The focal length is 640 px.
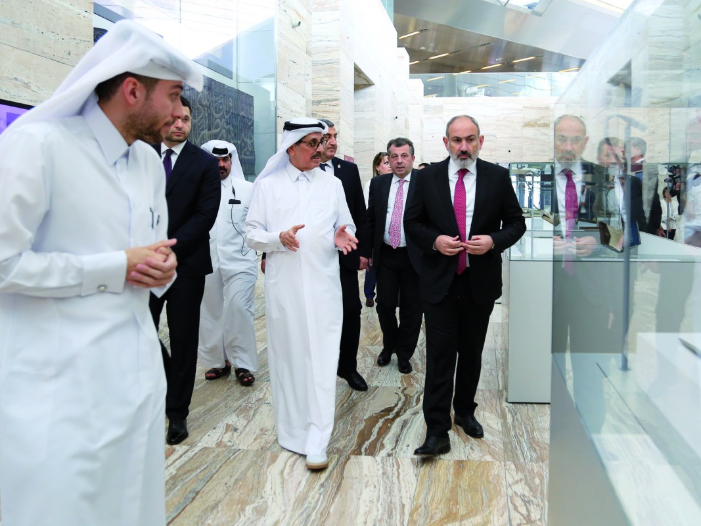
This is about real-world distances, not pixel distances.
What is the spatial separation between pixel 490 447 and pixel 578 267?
1862mm

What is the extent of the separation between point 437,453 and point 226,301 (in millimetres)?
2290

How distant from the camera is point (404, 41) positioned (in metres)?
28.7

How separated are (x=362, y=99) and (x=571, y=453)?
42.3 ft

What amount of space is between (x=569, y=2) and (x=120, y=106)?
25.3m

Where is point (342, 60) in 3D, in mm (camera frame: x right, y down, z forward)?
(-128, -3320, 10467)

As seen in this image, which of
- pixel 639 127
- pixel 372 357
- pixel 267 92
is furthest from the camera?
pixel 267 92

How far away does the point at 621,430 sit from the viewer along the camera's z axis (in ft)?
4.67

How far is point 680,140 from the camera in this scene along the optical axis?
1.11 metres

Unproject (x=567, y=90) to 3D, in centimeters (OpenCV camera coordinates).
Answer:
(83, -66, 242)

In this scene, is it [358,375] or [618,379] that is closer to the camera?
[618,379]

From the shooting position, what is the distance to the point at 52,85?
3.84 metres

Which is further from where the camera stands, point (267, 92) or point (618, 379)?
point (267, 92)

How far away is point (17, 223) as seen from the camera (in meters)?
1.56

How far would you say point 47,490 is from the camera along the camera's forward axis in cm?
162

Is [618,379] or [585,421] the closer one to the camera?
[618,379]

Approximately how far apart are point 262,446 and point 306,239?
1.21m

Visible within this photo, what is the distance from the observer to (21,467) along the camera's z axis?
5.32 feet

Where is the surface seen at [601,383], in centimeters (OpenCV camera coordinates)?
(65, 31, 164)

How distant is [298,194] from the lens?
362 cm

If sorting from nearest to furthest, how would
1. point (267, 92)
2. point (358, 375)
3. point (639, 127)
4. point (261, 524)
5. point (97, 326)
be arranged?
point (639, 127), point (97, 326), point (261, 524), point (358, 375), point (267, 92)

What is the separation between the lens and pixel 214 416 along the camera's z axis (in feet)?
13.6

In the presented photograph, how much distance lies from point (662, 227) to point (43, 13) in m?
3.77
